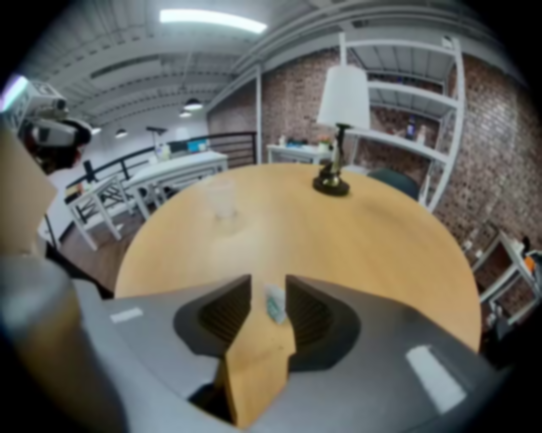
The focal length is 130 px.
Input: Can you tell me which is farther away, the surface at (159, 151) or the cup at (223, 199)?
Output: The surface at (159, 151)
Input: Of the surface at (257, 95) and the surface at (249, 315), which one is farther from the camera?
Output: The surface at (257, 95)
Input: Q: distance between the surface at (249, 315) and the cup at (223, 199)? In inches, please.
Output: 8.6 inches
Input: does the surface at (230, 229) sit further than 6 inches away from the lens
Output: Yes
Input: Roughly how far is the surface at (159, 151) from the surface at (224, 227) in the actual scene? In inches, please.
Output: 61.8 inches
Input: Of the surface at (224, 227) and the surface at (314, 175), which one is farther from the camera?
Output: The surface at (314, 175)
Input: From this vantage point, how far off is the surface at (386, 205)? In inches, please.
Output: 13.2 inches
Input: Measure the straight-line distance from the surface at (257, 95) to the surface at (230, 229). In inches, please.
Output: 132.9 inches
